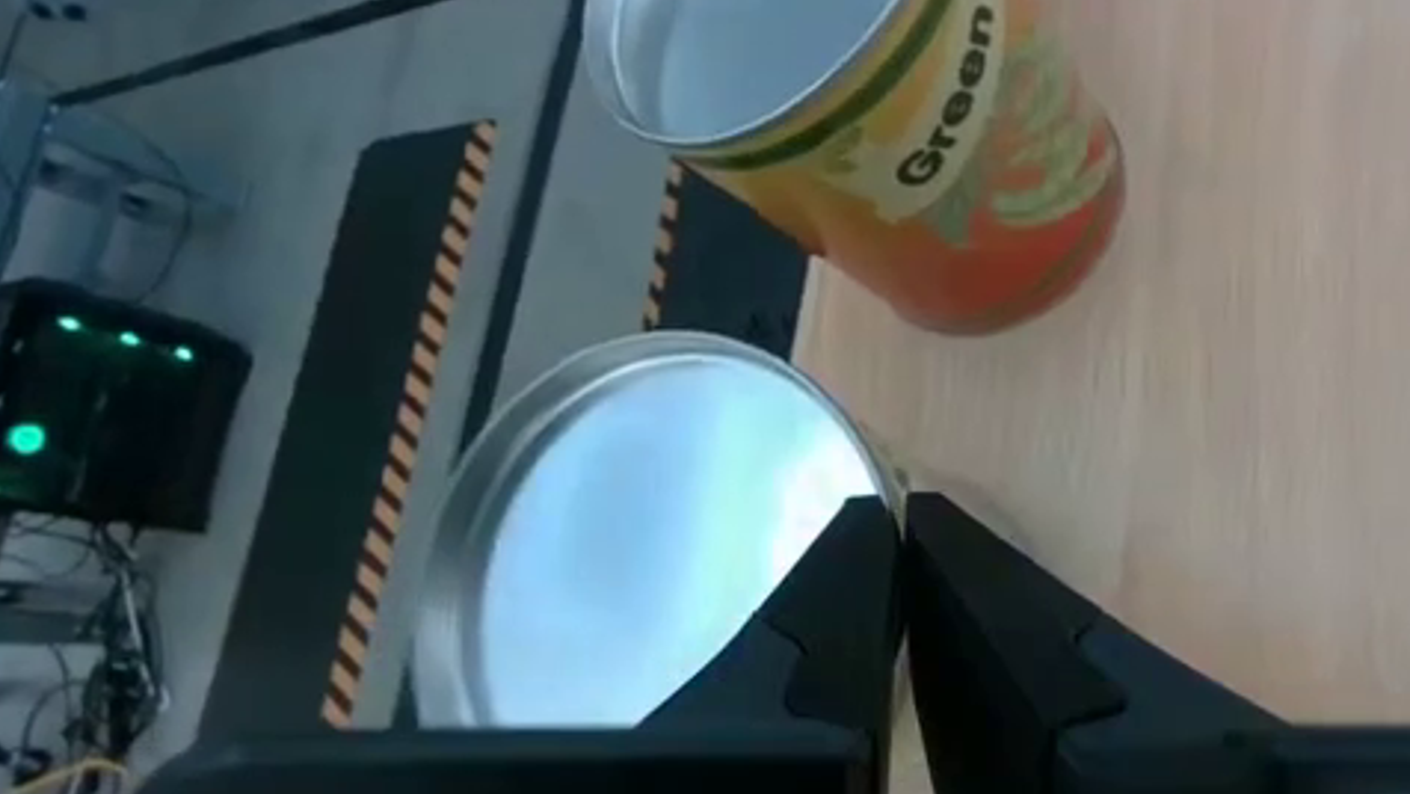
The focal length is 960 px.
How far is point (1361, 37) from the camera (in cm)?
19.2
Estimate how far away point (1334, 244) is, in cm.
18.4
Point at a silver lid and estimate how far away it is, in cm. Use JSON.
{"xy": [656, 478], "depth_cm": 12.4}
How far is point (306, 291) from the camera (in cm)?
221.7
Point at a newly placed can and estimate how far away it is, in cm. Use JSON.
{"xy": [827, 45], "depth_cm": 13.9}
